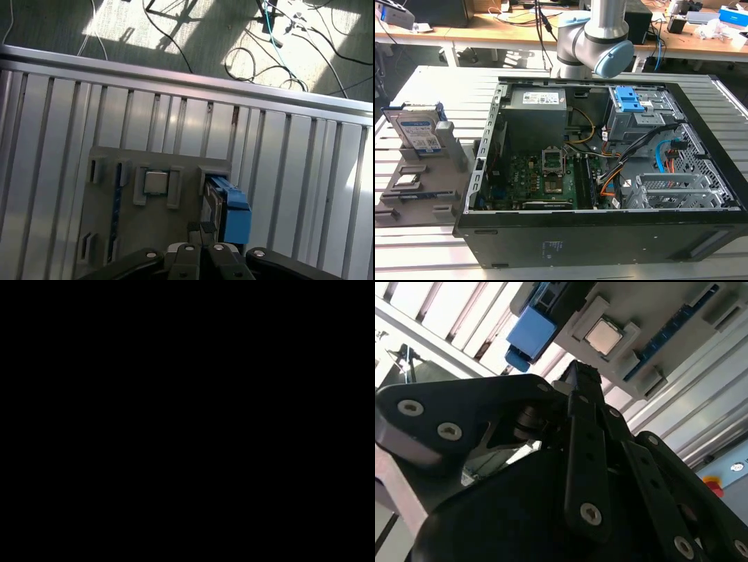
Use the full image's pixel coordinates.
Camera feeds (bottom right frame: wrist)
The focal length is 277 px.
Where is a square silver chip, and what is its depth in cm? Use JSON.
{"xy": [602, 335], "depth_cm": 31.4}
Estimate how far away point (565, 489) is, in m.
0.07
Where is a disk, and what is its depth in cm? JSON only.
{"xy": [529, 335], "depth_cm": 16.8}
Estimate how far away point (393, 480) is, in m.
0.07
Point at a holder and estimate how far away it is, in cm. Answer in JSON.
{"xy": [676, 287], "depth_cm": 29.1}
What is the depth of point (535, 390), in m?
0.11
